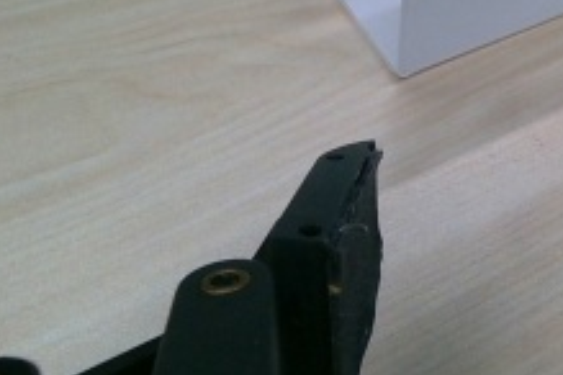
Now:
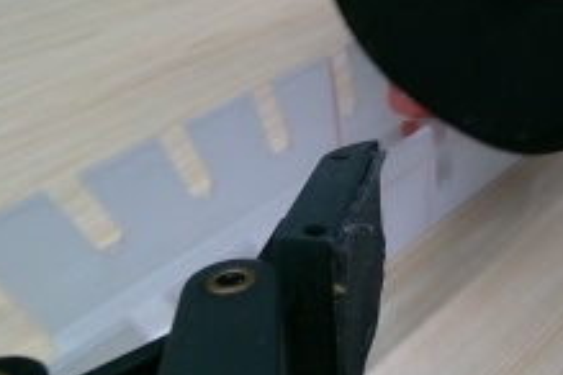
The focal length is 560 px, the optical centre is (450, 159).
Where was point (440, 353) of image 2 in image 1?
out of view
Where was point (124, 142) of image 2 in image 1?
out of view
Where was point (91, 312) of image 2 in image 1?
out of view
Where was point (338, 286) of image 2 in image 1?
on the gripper
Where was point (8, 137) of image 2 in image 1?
out of view
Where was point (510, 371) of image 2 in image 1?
out of view
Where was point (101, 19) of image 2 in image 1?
out of view
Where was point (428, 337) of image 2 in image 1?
out of view
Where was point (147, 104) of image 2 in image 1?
out of view
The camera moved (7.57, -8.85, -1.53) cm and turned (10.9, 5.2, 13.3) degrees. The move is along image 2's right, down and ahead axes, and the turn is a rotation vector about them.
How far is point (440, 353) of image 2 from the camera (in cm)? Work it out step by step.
In image 1: out of view, so can't triangulate
Depth ≈ 22.1 cm
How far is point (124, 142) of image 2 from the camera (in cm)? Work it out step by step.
In image 1: out of view, so can't triangulate
Depth ≈ 29.4 cm
